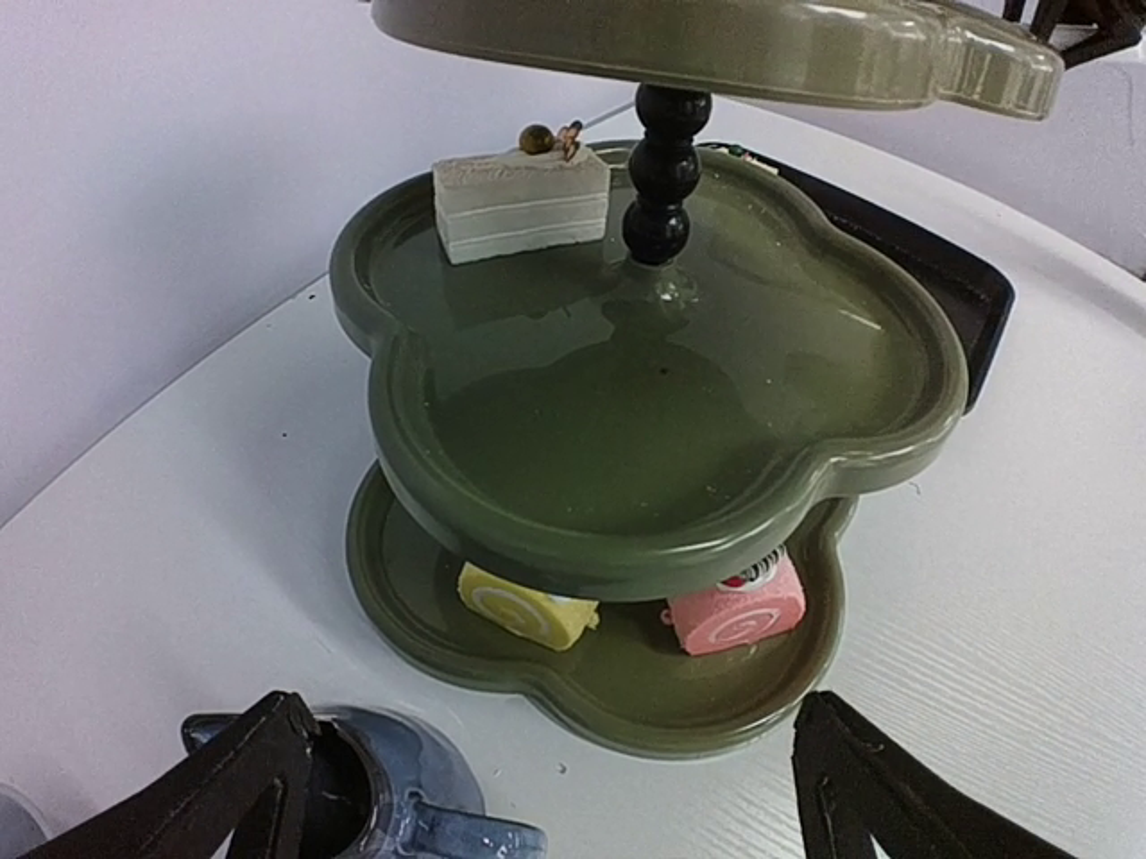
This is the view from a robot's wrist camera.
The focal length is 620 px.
Q: Suppose something hits the pink roll at column 754, row 607 on the side next to the white layered rectangular cake. Does the pink roll at column 754, row 607 move left or right in the image?
[A] right
[B] left
A: A
Q: Quick one: tapping the pink roll at column 754, row 607 to move it farther from the yellow roll at column 534, row 616. right or left side, as seen in the image?
[A] left
[B] right
A: A
Q: When handing tools across in bottom-to-top image order, which of the white layered rectangular cake or the yellow roll at column 534, row 616 passes over first?
[A] the white layered rectangular cake
[B] the yellow roll
A: B
Q: Viewed upside down, would the pink roll at column 754, row 607 look lower in the photo than the white layered rectangular cake?
[A] yes
[B] no
A: B
